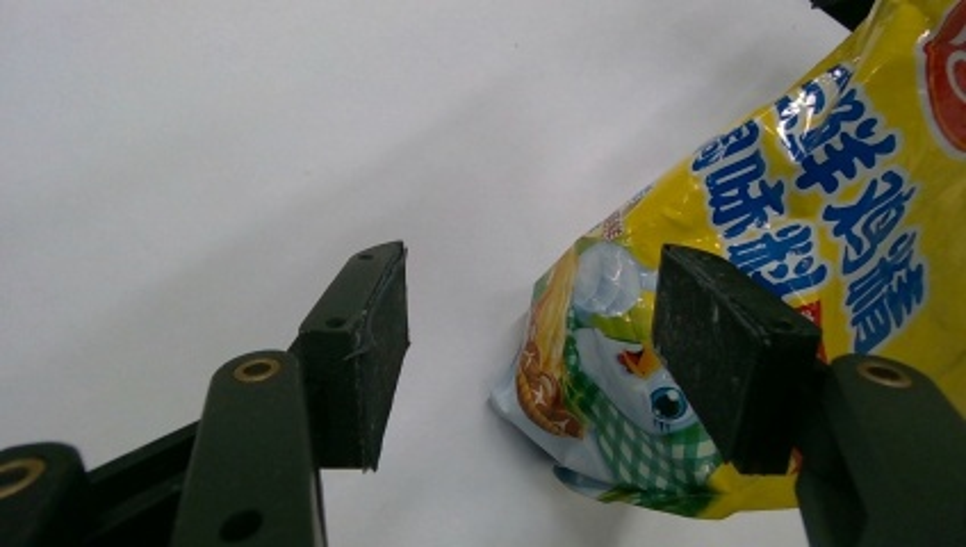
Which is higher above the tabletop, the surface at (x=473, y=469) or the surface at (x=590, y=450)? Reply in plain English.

The surface at (x=590, y=450) is higher.

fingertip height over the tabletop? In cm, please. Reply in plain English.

I'd estimate 11.0cm.

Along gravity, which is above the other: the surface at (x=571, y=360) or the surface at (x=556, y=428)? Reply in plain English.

The surface at (x=571, y=360) is higher.

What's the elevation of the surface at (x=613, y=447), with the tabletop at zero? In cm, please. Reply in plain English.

It's 5.5cm up.

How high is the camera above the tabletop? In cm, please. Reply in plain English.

The camera is at 20.3cm.

